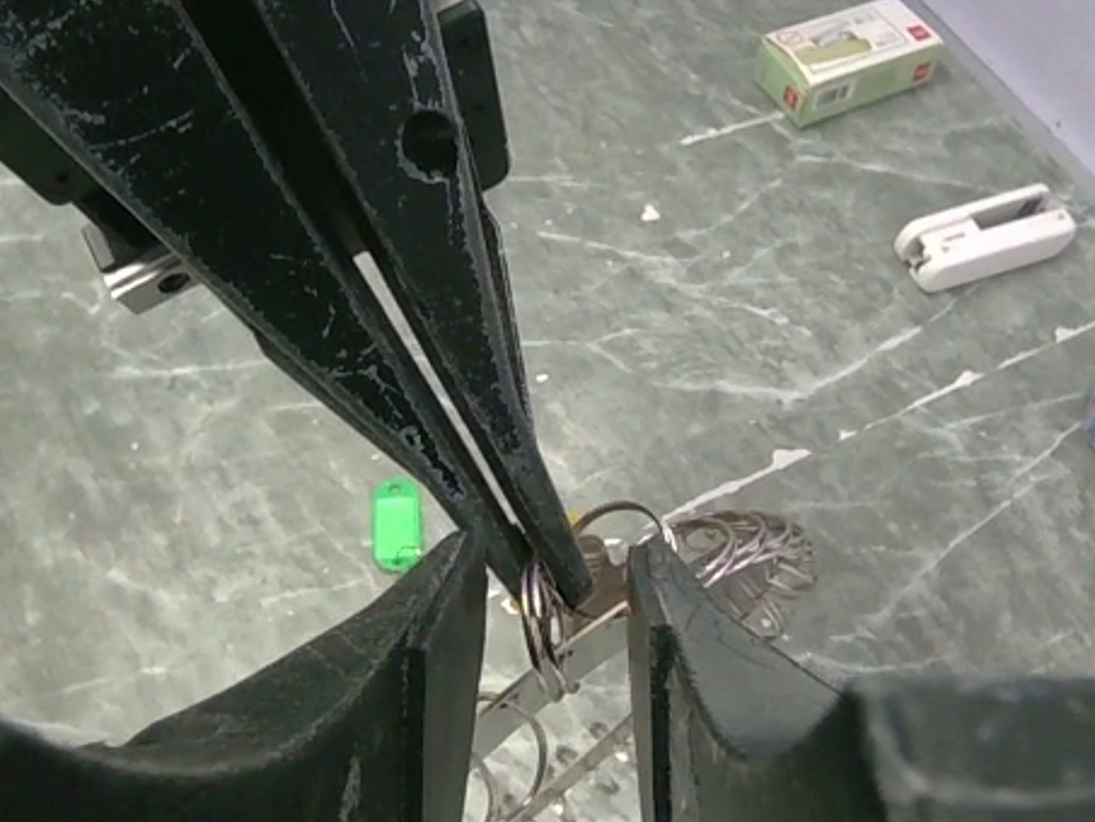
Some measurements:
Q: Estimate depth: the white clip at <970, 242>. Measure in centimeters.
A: Depth: 54.3 cm.
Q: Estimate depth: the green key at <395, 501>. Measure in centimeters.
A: Depth: 46.7 cm.
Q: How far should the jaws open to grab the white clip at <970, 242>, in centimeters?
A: Best guess: 4.3 cm.
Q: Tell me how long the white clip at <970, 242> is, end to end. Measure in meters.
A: My estimate is 0.102 m.
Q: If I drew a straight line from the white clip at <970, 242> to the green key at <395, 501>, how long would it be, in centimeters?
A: Straight line: 35.3 cm.
